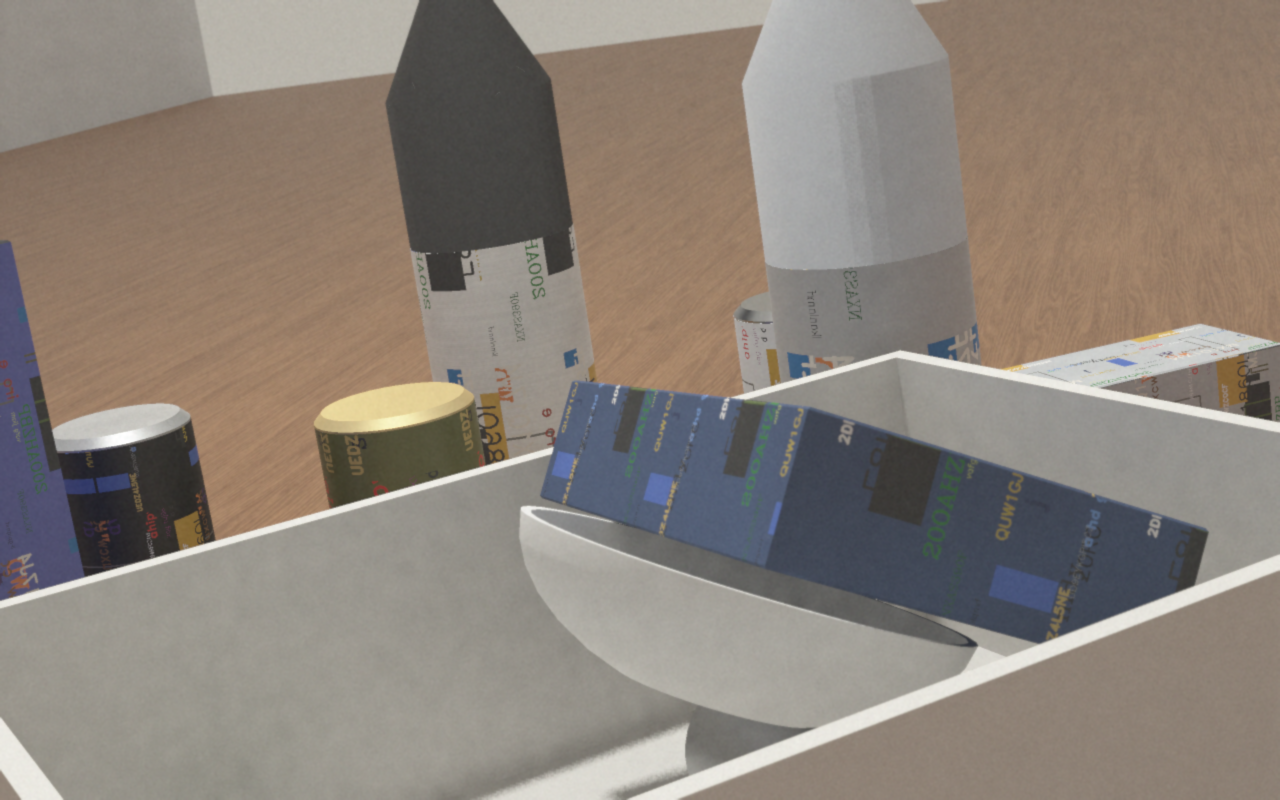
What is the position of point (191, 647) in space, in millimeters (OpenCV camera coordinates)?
(-153, 85, 681)

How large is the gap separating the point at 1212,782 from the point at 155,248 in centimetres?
212.3

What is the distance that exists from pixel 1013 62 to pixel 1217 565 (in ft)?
8.72

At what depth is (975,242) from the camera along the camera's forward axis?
1707 millimetres

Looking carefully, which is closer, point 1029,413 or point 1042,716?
point 1042,716

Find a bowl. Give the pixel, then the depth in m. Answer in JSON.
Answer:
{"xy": [729, 626], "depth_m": 0.512}

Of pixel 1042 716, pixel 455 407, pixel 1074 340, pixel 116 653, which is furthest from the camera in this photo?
pixel 1074 340

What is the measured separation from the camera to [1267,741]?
1.714ft

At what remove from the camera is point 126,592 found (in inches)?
26.26

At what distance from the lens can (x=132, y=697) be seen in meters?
0.67

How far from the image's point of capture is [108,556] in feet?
2.89

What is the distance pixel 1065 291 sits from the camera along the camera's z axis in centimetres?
146.1

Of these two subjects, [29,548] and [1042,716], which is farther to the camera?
[29,548]

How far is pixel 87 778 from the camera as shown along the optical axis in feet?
2.20

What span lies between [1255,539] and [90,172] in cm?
335.2

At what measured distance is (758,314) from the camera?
3.054 ft

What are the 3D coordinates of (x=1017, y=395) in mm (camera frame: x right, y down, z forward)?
(141, -2, 746)

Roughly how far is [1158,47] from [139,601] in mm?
2719
